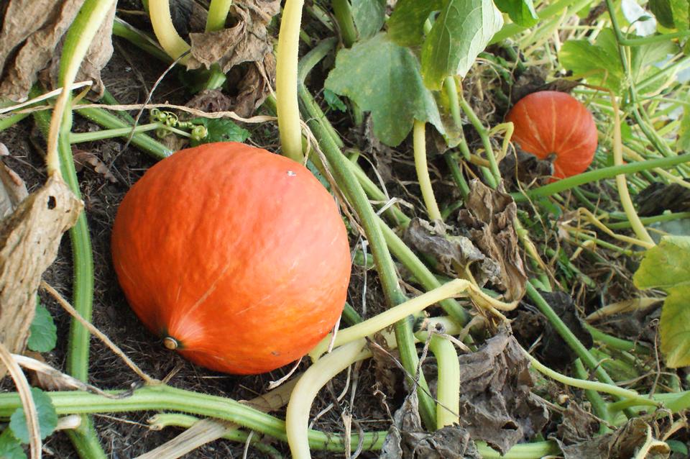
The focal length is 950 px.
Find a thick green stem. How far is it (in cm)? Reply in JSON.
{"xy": [376, 248], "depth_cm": 97.3}
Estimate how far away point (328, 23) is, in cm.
119.2
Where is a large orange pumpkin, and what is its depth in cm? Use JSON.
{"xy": [233, 257], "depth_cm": 82.9}
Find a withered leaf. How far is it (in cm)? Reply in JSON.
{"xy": [495, 234], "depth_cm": 108.9}
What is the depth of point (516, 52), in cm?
150.0
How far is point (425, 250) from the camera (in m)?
1.059
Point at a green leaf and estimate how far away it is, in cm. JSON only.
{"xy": [384, 86], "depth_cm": 114.5}
